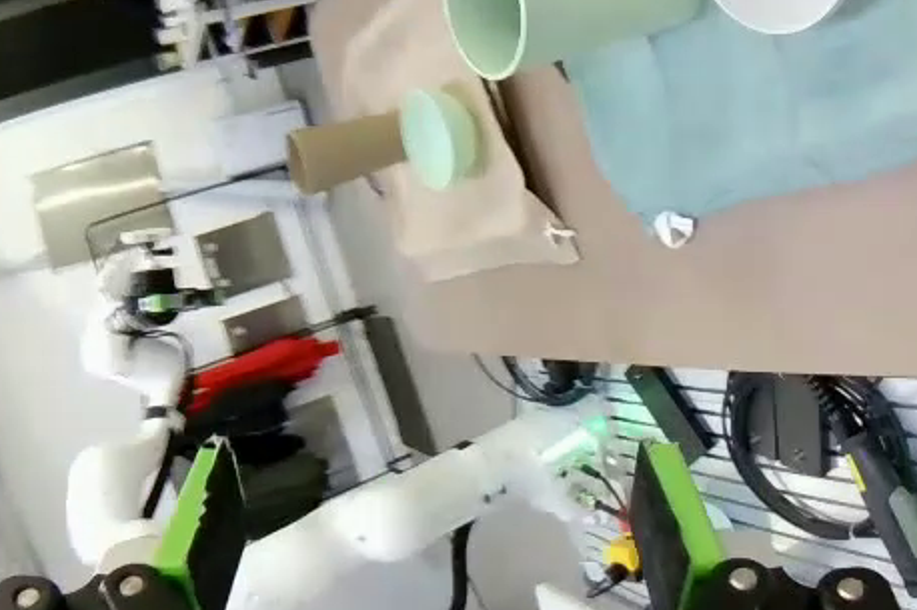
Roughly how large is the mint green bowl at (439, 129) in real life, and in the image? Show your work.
Physical size ≈ 10.3 cm
Edges: (431, 91), (450, 185)
Size in pixels = √((450 − 431)² + (185 − 91)²) = 96 px
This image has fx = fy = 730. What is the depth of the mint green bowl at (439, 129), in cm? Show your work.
Distance from the camera = focal length × physical size / size in pixels = 730 × 10.3 / 96 = 78.3 cm
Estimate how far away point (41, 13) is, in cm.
372.7
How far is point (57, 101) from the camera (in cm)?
378.9
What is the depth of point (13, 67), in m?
3.689
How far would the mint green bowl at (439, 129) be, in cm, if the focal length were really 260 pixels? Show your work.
Distance from the camera = focal length × physical size / size in pixels = 260 × 10.3 / 96 = 27.9 cm
